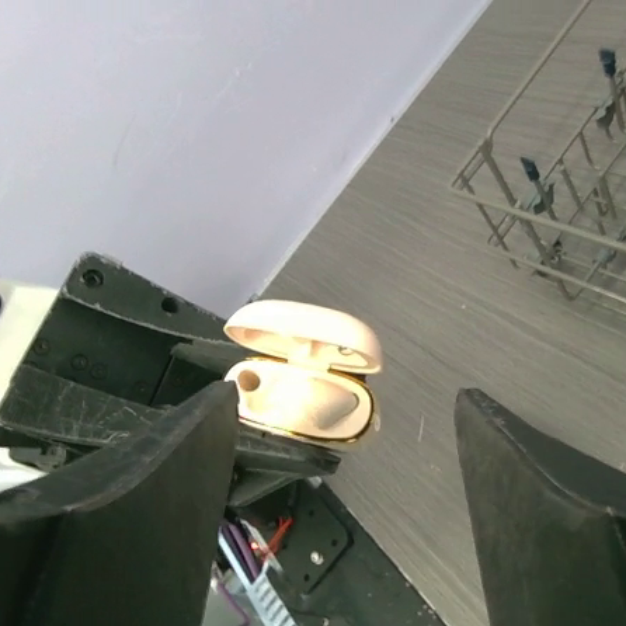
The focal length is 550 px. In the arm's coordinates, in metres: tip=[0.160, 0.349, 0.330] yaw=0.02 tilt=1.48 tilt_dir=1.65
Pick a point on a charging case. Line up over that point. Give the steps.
Charging case: pixel (303, 389)
Going straight down, the gripper lands at: (607, 577)
Error right in the picture ≈ -0.021 m
Error up in the picture ≈ 0.012 m
Picture right, in the arm's axes = (cos(yaw), sin(yaw)) = (cos(0.02), sin(0.02)) = (1.000, 0.020)
Picture up, in the arm's axes = (-sin(yaw), cos(yaw)) = (-0.020, 1.000)
Move = error right · picture right + error up · picture up = -0.021 · (1.000, 0.020) + 0.012 · (-0.020, 1.000) = (-0.021, 0.012) m
New position = tip + move = (0.160, 0.349) + (-0.021, 0.012) = (0.139, 0.361) m
Distance to move = √((-0.021)² + 0.012²) = 0.024 m
Lined up before the move (within 0.02 m)? 0.024 ≥ 0.02, so no
